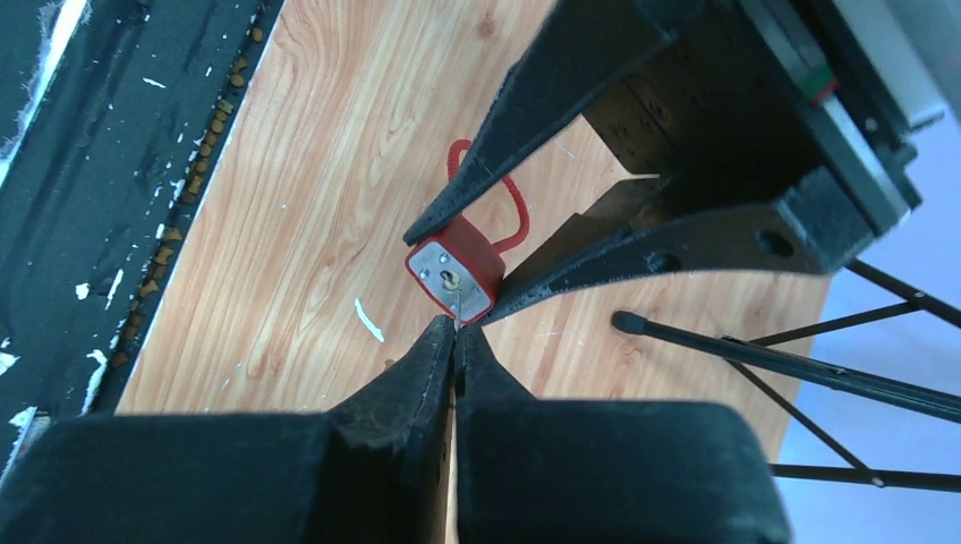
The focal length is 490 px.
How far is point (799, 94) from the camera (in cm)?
8.6
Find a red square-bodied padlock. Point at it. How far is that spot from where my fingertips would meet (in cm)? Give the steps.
Where the fingertips would meet: at (456, 328), depth ≈ 14.9 cm
Red square-bodied padlock: at (455, 263), depth ≈ 16.6 cm
Ahead = object depth - fingertip depth = 16.6 - 14.9 = 1.7 cm
Right of the fingertips ≈ -0.1 cm
Down from the fingertips ≈ -2.0 cm
Total distance = √(ahead² + right² + down²) = √(1.7² + (-0.1)² + (-2.0)²) = 2.6 cm
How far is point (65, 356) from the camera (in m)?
0.228
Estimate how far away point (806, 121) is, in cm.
8.8
